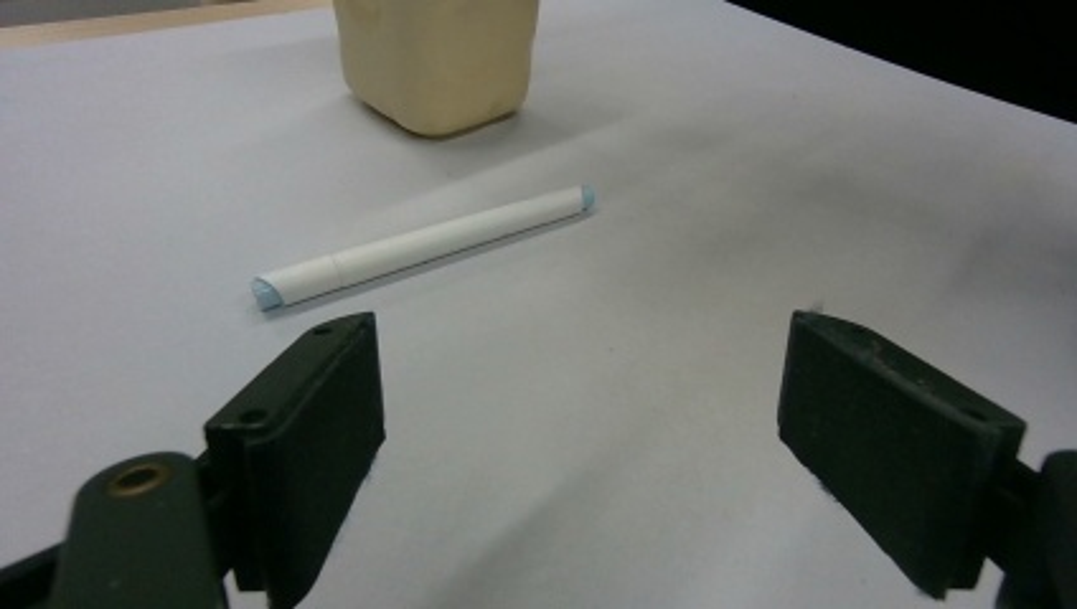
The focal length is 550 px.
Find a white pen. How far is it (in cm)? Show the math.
Location: (422, 247)
Edges: (254, 296), (590, 195)
Size in the image = √((590 - 254)² + (296 - 195)²) = 351 px
Actual size ≈ 14.3 cm
Depth = focal length × actual size / size in the image = 550 × 14.3 / 351 = 22.4 cm
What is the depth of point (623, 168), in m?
0.29
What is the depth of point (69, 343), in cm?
17.1
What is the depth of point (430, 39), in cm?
24.4
